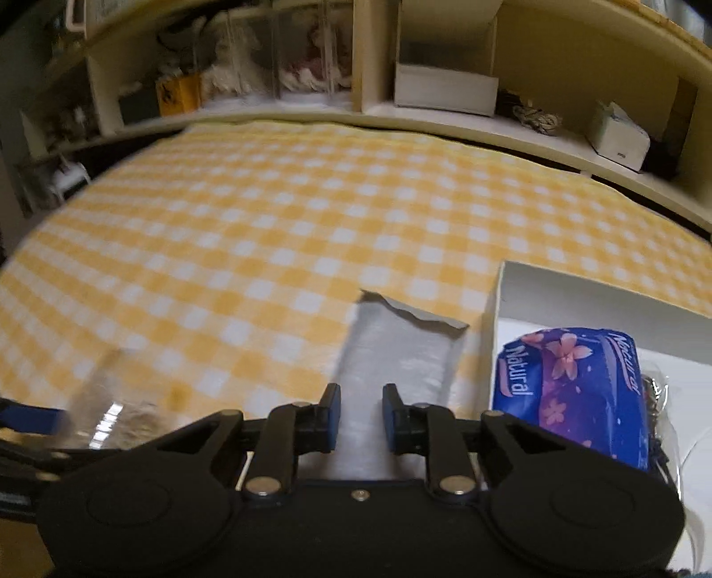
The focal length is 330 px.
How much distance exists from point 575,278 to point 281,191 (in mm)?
288

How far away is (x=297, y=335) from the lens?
220mm

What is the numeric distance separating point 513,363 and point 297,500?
152mm

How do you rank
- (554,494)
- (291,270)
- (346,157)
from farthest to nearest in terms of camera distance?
1. (346,157)
2. (291,270)
3. (554,494)

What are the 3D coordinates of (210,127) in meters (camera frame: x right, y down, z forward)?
(-0.277, -0.325, 0.485)

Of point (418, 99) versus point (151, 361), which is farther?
point (418, 99)

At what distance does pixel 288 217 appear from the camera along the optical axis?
300mm

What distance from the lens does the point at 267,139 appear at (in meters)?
0.423

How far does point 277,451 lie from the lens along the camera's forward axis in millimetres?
68

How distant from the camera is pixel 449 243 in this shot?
0.914 ft

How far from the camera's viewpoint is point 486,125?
0.433 metres

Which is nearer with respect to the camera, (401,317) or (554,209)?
(401,317)

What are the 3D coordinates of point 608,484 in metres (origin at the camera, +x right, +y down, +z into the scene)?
(0.049, 0.035, 0.046)

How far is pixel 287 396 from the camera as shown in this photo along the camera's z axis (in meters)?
0.193

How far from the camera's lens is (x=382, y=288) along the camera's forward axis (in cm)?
24.7

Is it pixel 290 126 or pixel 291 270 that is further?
pixel 290 126

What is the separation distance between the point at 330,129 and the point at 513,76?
1.326ft

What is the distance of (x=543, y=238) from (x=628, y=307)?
123 millimetres

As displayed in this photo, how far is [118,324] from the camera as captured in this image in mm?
217

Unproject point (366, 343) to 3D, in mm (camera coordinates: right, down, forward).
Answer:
(2, 23, 213)

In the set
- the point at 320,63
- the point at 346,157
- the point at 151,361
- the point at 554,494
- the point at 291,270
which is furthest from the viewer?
the point at 320,63

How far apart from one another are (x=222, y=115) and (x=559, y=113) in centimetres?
66.5

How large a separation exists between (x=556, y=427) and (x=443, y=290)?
13.9 cm
